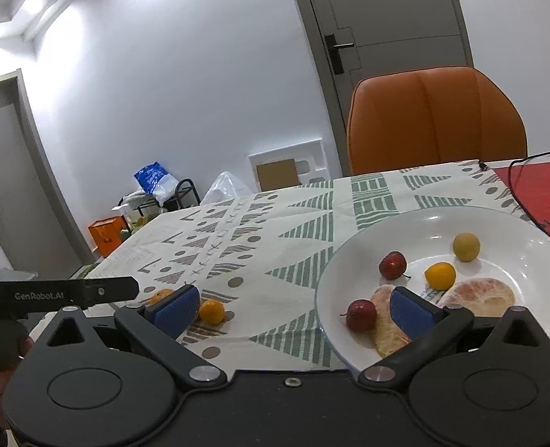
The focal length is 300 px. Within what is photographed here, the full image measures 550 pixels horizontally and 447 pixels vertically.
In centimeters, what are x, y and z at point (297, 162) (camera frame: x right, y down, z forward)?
(13.4, -36.5, 176.4)

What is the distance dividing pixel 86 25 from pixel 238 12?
4.428ft

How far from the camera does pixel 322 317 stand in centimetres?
20.3

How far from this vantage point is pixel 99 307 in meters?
0.364

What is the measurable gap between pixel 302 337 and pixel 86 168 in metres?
2.717

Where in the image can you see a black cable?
(510,187)

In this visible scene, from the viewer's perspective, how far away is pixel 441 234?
10.35 inches

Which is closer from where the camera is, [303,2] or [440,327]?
[440,327]

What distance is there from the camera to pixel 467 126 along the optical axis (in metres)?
0.622

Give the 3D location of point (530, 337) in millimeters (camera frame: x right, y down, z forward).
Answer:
(72, 33, 57)

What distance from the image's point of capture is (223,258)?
0.384m

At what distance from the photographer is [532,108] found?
776mm

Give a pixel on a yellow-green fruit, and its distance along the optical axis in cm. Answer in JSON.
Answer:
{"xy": [465, 246], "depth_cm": 23.1}

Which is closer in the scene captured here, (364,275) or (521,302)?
(521,302)

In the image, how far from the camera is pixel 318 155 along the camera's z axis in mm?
1720

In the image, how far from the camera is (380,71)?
140.5cm

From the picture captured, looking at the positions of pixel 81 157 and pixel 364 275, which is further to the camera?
pixel 81 157

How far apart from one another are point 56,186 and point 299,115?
7.431 ft

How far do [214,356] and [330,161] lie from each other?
1.614 m
